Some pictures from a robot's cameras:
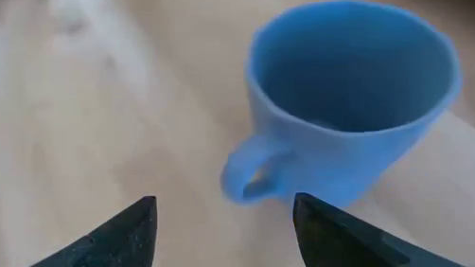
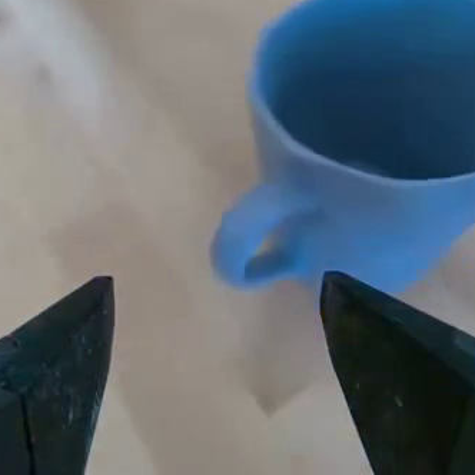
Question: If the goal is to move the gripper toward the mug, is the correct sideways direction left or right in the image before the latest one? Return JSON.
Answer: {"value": "right"}

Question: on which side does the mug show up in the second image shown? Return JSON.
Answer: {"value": "right"}

